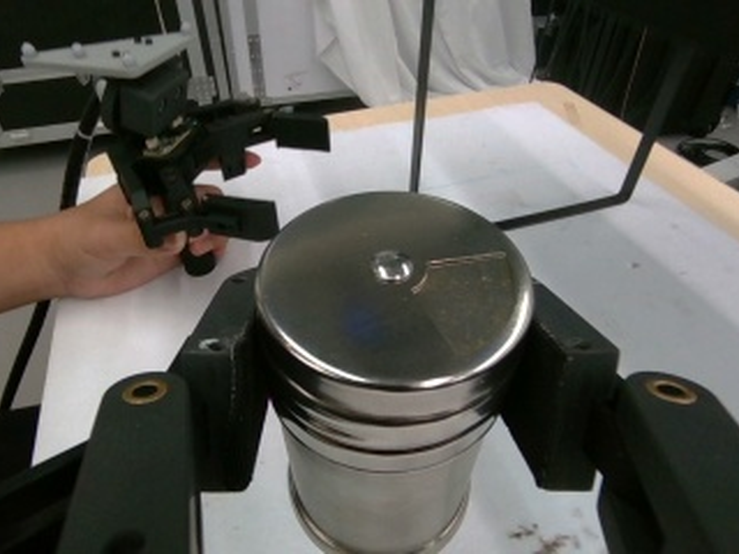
Which sits closer to the camera, pixel column 703, row 183 or pixel column 282, row 144, in this frame?
[1] pixel column 703, row 183
[2] pixel column 282, row 144
2
Which sits closer to the camera, pixel column 592, row 448 or pixel column 12, row 24, in this frame?
[1] pixel column 12, row 24
[2] pixel column 592, row 448
2
Which sits closer to the camera, pixel column 421, row 430 or pixel column 398, row 114, in this frame?
[1] pixel column 398, row 114
[2] pixel column 421, row 430
2
